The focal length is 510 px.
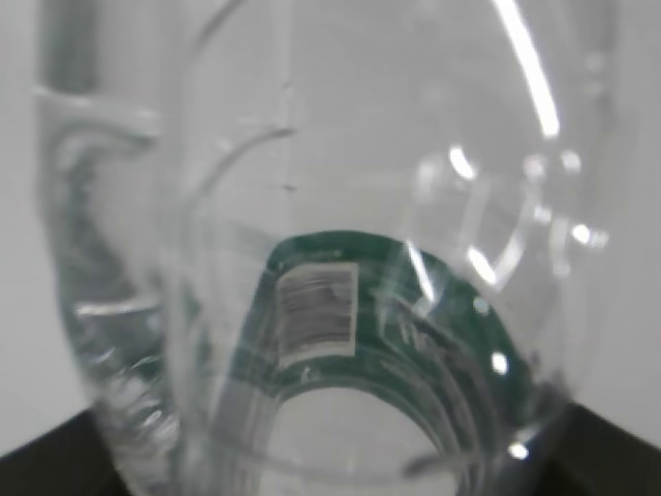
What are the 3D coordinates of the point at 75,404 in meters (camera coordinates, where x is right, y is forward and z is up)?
(-0.211, 0.421, -0.144)

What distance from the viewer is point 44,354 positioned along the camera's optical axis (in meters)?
0.367

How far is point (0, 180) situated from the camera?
0.304 metres

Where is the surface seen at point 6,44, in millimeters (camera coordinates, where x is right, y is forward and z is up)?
(-192, 300, 109)

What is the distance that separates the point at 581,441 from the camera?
7.1cm

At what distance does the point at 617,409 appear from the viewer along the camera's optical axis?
250 mm

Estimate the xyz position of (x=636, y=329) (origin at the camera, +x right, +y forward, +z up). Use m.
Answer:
(0.152, 0.256, -0.050)

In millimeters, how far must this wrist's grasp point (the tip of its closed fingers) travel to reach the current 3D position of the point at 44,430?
350

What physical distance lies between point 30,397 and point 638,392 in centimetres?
37.4

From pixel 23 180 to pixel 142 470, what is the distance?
1.031 ft

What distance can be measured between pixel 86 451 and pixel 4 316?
30.4 cm

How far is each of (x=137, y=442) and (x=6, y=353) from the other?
31.4 centimetres

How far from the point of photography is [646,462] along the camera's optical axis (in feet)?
0.215

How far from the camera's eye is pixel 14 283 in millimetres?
326

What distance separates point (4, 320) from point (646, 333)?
1.198ft

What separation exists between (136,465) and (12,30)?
0.324m

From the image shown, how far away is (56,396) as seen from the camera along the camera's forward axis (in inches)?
15.31

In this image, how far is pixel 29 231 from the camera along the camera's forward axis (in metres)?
0.337

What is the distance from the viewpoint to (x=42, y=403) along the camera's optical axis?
369mm
